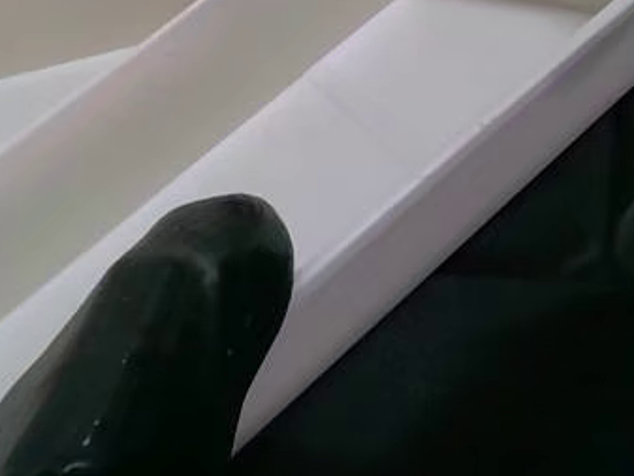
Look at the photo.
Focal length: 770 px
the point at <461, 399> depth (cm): 11.4
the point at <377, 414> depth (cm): 11.6
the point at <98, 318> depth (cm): 6.9
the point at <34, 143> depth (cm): 15.4
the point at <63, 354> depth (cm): 6.7
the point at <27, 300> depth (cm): 14.1
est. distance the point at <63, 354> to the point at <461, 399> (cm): 6.5
